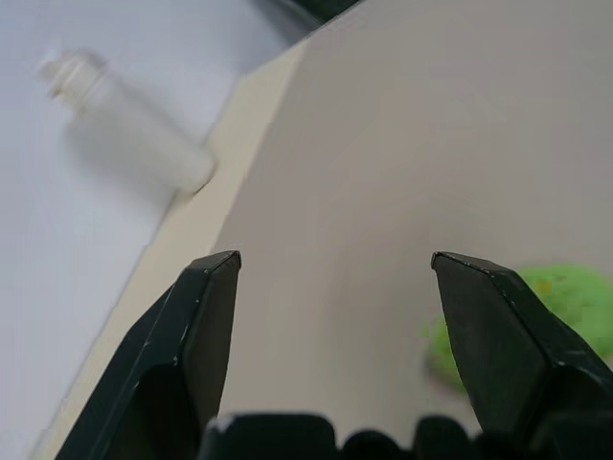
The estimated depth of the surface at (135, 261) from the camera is 64 centimetres.
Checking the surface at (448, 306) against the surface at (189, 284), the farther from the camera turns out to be the surface at (448, 306).
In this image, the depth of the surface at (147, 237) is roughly 66 centimetres.
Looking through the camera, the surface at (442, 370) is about 18 centimetres away.
